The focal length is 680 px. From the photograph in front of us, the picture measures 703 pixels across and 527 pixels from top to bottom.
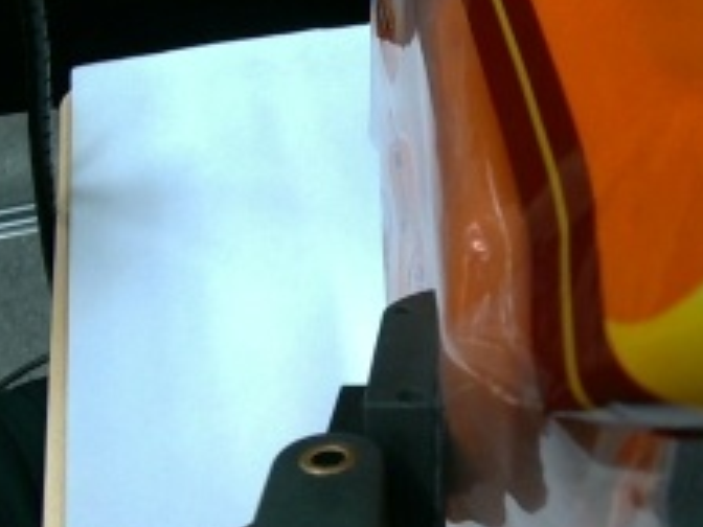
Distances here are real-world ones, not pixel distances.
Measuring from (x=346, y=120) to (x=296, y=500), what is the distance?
42.3 cm

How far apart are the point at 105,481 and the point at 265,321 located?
104mm

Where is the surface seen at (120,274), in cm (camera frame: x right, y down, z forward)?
(-12.3, 0.7, 39.6)

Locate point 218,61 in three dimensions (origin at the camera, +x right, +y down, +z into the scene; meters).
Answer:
(-0.095, -0.149, 0.532)

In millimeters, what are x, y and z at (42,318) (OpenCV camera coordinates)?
(-529, 98, 1277)

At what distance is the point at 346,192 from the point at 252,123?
0.315ft

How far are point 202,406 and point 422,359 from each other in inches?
10.43

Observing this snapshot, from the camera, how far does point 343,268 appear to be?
1.258 feet

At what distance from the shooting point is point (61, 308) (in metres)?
0.387

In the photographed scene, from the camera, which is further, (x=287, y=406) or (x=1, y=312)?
(x=1, y=312)

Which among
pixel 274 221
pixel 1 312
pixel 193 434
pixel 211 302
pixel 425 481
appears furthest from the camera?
pixel 1 312

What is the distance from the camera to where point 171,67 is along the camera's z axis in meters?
0.530

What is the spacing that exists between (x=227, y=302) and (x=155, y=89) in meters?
0.211

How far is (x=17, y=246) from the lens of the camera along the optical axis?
1.399 metres

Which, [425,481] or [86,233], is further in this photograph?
[86,233]

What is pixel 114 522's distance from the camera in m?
0.301

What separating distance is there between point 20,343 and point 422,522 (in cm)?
129.9

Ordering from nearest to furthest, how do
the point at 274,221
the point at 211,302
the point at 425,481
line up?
the point at 425,481 → the point at 211,302 → the point at 274,221

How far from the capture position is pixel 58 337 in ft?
1.226

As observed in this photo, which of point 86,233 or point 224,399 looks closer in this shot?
point 224,399

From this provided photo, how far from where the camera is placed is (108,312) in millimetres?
379

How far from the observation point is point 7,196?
4.954ft

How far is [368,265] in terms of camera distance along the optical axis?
382 mm
